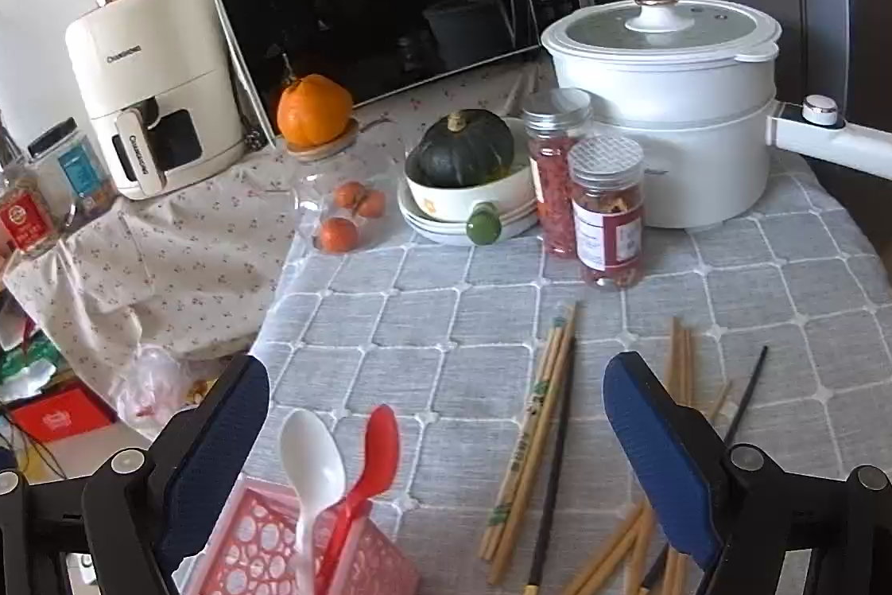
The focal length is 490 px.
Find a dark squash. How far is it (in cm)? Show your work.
Pixel: (463, 151)
Edges: (415, 147), (514, 147)
Apparent size = 514 - 415 = 99 px
Physical size ≈ 10.0 cm
Distance = focal length * physical size / apparent size = 490 * 10.0 / 99 = 49.5 cm
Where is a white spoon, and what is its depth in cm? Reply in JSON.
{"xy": [308, 453], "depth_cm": 18.4}
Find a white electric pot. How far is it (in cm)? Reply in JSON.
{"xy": [680, 75], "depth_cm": 32.5}
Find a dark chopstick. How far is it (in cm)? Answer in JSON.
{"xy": [564, 406], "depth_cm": 31.3}
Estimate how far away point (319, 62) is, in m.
0.551
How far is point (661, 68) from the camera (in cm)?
32.7
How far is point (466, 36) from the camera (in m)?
0.591
